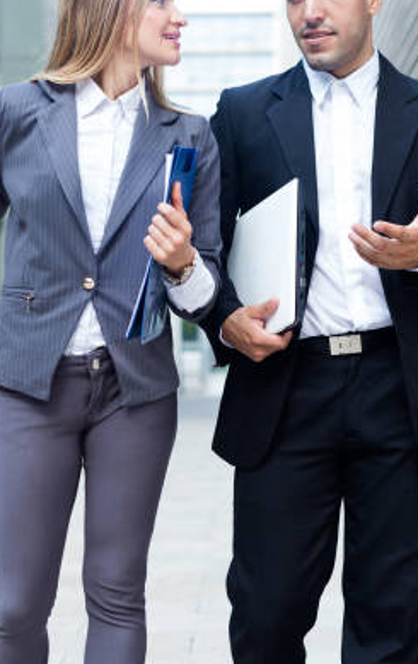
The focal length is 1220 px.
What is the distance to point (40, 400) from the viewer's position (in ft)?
8.77

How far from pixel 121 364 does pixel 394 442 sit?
0.64 m

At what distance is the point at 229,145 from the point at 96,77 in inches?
14.4

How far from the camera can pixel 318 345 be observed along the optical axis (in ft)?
9.10

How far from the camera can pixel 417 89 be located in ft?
9.44

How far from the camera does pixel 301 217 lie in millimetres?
2645

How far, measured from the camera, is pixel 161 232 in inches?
98.0

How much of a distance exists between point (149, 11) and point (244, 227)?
1.76 ft

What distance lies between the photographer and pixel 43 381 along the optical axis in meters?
2.62

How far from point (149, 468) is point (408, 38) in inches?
1036

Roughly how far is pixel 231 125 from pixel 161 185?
361 mm

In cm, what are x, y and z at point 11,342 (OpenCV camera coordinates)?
(-43, 2, 269)

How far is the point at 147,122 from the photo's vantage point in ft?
8.98

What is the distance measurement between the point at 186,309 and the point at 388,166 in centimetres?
57

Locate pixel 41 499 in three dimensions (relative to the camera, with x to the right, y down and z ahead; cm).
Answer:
(-37, 37, 268)

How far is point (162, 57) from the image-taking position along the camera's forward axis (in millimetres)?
2734

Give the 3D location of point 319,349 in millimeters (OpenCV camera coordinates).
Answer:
(251, 39, 2771)

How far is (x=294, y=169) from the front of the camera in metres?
2.81
